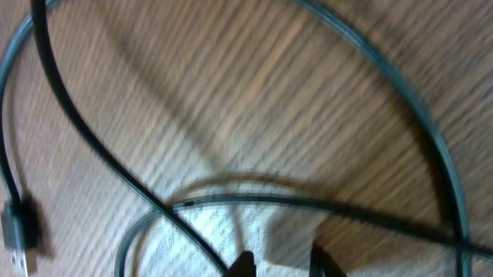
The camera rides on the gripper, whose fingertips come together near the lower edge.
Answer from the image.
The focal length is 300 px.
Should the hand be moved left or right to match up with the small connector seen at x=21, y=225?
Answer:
left
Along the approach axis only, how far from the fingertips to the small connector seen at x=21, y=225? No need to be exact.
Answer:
4 centimeters
